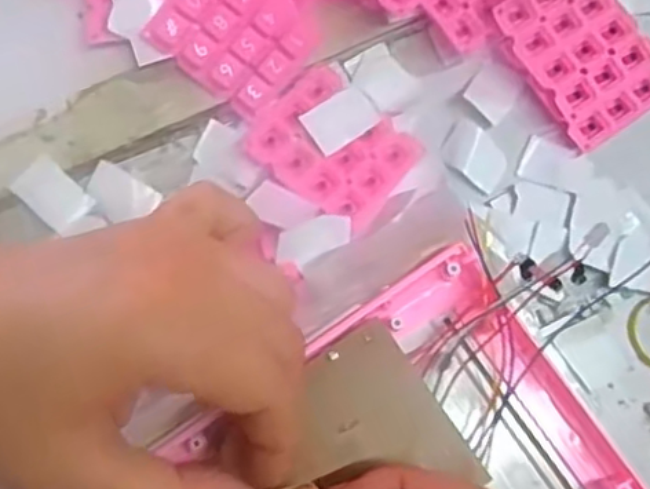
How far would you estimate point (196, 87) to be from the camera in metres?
0.322

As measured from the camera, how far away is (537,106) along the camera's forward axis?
1.115 ft

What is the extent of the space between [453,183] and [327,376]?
4.04 inches

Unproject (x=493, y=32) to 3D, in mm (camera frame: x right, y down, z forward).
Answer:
(72, -91, 336)

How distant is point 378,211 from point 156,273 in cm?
13.1

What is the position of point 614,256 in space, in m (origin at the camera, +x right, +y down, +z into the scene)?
(0.118, 0.005, 0.323)

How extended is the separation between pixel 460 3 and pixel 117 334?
0.214 m

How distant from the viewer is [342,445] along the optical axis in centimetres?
26.8

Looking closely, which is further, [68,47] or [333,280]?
[68,47]

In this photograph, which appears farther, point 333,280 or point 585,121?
point 585,121

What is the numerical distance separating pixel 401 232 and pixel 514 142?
0.074m

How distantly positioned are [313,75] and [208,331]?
152 mm

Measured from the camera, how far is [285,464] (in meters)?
0.230

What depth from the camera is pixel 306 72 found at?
32.4 centimetres

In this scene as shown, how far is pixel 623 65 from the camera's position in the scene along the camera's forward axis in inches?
13.08

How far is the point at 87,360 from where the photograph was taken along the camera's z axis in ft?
0.653

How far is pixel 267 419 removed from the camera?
0.722 feet

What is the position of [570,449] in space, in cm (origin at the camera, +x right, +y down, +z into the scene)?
(8.7, 7.3, 28.1)

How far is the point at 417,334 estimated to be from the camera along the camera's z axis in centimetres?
28.7

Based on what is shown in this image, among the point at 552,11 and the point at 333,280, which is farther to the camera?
the point at 552,11

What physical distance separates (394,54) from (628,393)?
6.75 inches
